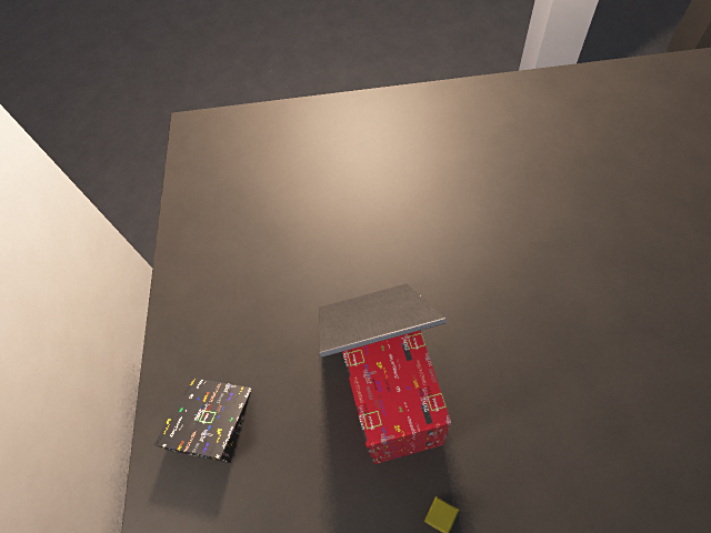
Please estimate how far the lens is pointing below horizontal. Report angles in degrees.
62

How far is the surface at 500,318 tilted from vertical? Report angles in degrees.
90

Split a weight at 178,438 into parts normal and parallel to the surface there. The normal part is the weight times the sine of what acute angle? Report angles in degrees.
67

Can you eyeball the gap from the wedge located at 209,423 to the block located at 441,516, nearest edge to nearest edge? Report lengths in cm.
18.8

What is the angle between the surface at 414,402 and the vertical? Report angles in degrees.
90

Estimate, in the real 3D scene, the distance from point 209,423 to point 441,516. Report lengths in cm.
22.9

